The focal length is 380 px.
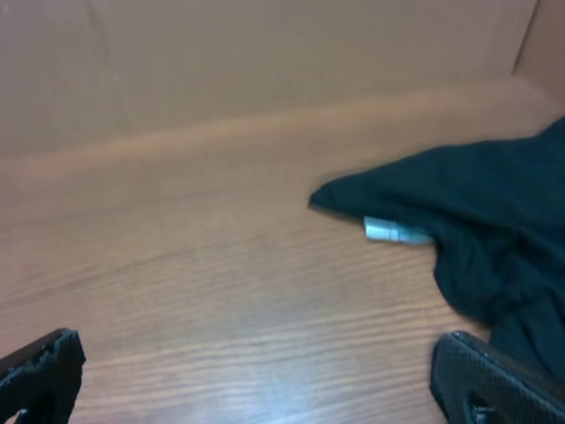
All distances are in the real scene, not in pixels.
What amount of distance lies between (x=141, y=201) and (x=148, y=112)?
0.173m

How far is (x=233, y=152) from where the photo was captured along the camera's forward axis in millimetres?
564

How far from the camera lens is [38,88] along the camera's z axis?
0.525 meters

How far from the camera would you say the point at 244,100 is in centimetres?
61.6

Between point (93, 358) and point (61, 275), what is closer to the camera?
point (93, 358)

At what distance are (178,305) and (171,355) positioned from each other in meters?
0.053

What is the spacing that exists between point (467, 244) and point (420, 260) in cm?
5.0

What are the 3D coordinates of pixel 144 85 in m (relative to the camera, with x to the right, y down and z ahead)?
(-0.208, -0.190, 0.560)

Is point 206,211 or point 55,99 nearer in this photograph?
point 206,211

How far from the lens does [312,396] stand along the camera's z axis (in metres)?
0.331

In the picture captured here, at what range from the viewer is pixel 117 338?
1.206ft

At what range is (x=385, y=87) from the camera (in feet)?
2.169

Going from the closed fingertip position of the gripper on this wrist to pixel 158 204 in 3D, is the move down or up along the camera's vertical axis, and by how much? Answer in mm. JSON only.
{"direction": "up", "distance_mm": 45}

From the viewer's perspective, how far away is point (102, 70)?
1.737ft

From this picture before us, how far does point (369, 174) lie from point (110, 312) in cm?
33.9

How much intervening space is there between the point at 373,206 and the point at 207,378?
263 millimetres

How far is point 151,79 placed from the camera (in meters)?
0.555

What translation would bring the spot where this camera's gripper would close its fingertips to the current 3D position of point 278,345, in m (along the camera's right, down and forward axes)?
(0.002, 0.092, 0.267)

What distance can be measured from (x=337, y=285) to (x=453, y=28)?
475 mm

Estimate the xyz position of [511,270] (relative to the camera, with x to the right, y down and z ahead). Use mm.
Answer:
(225, 57, 388)

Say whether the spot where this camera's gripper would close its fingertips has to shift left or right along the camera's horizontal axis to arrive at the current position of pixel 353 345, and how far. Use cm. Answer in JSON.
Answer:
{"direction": "right", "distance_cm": 7.2}

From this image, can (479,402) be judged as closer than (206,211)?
Yes

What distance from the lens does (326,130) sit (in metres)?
0.594

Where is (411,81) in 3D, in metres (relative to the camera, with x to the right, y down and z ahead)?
(0.220, -0.223, 0.666)

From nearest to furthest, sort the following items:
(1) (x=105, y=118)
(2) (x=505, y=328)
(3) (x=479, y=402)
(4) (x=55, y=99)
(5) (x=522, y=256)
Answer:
(3) (x=479, y=402) < (2) (x=505, y=328) < (5) (x=522, y=256) < (4) (x=55, y=99) < (1) (x=105, y=118)

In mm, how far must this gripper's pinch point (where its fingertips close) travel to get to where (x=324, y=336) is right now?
288

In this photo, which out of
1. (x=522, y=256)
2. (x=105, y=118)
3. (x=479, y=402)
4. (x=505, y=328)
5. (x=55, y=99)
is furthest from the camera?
(x=105, y=118)
